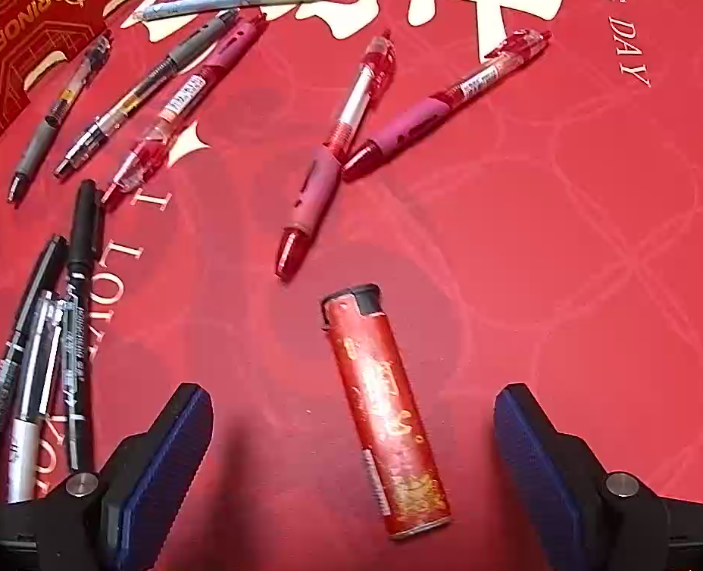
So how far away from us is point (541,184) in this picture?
Looks like 16.9 centimetres.
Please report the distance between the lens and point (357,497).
I'd estimate 12.8 centimetres.
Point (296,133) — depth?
19.2 centimetres or so.
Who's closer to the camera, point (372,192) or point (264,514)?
Going with point (264,514).
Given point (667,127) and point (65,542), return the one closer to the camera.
That's point (65,542).
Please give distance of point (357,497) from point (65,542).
It's about 8.7 centimetres.
